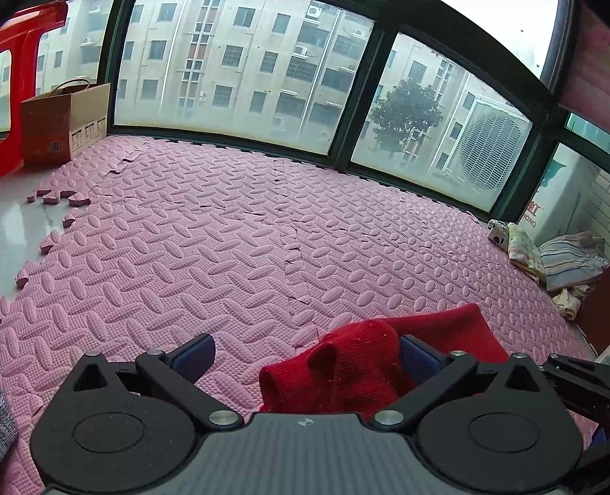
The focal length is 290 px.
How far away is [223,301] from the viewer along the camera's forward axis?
0.24 m

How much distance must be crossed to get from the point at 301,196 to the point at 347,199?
96 millimetres

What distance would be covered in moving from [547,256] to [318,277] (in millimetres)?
675

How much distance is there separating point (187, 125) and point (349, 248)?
0.51m

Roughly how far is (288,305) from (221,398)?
0.11 metres

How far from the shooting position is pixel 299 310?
0.26 meters

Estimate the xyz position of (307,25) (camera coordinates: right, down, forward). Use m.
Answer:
(0.002, -0.537, 0.455)

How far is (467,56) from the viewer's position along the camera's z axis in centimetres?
47.1

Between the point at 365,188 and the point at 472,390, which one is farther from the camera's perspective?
the point at 365,188

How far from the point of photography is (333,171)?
0.63 m

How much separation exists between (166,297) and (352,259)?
0.22 m

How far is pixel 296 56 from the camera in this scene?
1.659 ft

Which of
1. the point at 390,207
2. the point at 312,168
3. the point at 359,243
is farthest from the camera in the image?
the point at 312,168

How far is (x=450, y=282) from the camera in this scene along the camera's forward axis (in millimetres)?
387

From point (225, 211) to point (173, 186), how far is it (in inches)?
4.06

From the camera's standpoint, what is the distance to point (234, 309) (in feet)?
0.77

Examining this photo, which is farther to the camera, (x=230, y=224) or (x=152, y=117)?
(x=152, y=117)

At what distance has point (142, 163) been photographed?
411 millimetres

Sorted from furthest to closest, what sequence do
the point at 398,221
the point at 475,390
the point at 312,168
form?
the point at 312,168 > the point at 398,221 > the point at 475,390

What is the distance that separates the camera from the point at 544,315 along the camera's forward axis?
1.341 ft

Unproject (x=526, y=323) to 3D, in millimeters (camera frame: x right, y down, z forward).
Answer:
(370, 93, 364)

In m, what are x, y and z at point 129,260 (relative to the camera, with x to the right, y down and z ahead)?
(-0.176, -0.008, 0.242)

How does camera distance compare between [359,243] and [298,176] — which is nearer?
[359,243]
